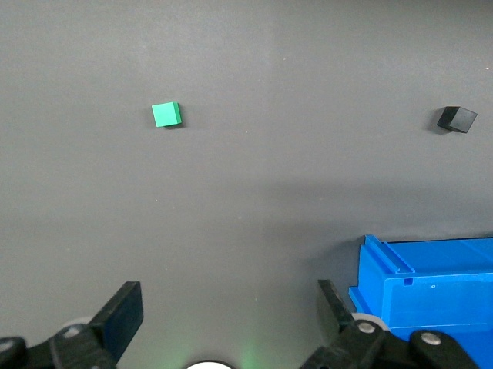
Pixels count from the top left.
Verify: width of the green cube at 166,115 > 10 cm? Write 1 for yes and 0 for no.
0
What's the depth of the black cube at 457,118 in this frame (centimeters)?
The camera is 49.7 cm from the black cube at 457,118.
